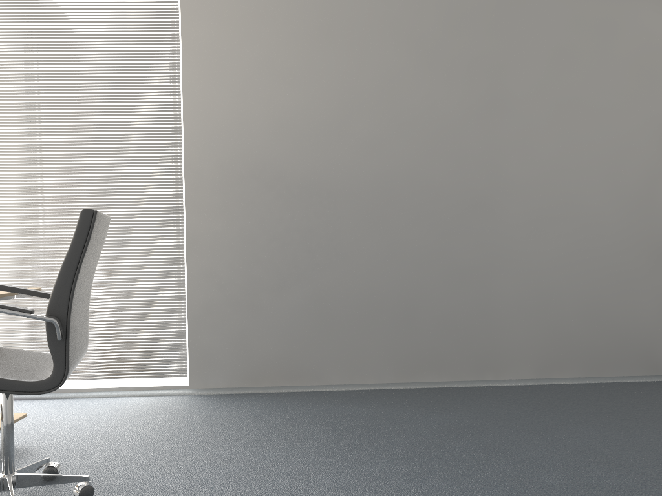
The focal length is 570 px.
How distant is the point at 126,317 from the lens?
3.58m

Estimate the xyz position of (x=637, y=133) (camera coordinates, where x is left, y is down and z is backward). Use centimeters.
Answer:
(-194, -73, -363)

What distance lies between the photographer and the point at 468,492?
2.08 metres

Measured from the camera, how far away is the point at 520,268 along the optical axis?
3.61m

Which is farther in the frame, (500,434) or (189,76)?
(189,76)

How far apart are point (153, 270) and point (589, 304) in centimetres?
275

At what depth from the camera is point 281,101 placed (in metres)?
3.54

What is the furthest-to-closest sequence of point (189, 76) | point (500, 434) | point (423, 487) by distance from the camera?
point (189, 76) → point (500, 434) → point (423, 487)

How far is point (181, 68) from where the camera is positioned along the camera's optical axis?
3652mm

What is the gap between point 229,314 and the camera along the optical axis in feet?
11.6

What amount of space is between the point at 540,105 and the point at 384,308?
1.60 metres

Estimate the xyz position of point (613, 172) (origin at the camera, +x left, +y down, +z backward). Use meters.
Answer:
(-1.78, -0.48, -3.62)

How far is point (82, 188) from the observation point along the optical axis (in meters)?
3.57

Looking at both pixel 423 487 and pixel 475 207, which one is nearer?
pixel 423 487

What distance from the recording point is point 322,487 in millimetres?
2152

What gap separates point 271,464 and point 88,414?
1.33 meters

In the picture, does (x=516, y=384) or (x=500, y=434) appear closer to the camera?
(x=500, y=434)

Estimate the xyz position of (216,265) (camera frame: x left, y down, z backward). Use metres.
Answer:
(0.71, 0.11, -3.53)

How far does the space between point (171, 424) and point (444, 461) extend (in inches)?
55.3

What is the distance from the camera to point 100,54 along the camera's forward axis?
11.7 feet

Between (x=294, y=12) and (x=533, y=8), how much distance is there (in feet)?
4.91

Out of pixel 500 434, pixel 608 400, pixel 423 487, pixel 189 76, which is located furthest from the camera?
pixel 189 76

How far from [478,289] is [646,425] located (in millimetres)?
1183
